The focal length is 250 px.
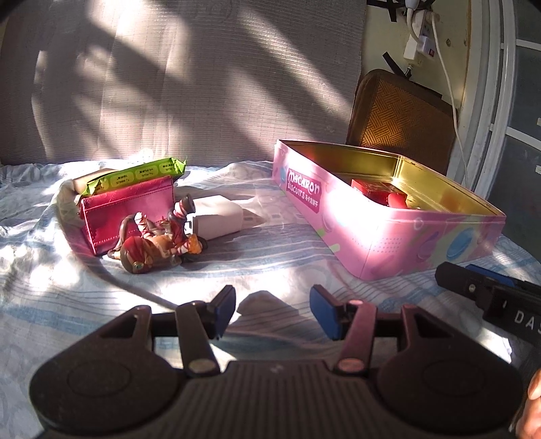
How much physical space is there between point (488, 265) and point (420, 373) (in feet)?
1.16

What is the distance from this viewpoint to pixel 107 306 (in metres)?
0.14

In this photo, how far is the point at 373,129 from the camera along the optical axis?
1.571 ft

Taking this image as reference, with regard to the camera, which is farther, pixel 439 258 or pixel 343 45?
pixel 343 45

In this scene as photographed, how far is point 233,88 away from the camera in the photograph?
15.18 inches

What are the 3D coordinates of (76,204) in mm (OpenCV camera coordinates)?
(-264, -37, 254)

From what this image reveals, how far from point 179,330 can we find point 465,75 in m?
0.86

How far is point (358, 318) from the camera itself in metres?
0.09

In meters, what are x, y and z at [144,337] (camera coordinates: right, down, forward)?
(-0.044, 0.035, 0.070)

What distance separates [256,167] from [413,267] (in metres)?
0.32

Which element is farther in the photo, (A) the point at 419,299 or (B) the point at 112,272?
(A) the point at 419,299

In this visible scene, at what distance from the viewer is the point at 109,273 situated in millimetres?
170

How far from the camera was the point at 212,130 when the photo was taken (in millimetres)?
420

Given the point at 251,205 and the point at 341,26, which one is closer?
the point at 251,205

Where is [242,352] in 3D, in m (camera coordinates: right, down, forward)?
(-0.021, 0.072, 0.138)

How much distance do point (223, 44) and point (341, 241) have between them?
1.235 ft

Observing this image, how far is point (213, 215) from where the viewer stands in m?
0.23

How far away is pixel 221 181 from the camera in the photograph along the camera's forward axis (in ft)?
1.26

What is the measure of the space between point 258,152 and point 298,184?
17.2cm

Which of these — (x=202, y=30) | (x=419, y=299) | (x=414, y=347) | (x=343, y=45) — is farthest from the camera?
(x=343, y=45)

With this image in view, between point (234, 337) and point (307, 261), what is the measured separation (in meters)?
0.11

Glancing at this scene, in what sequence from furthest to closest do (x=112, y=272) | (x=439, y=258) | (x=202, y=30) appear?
(x=202, y=30) > (x=439, y=258) > (x=112, y=272)

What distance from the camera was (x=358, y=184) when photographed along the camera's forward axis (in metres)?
0.41
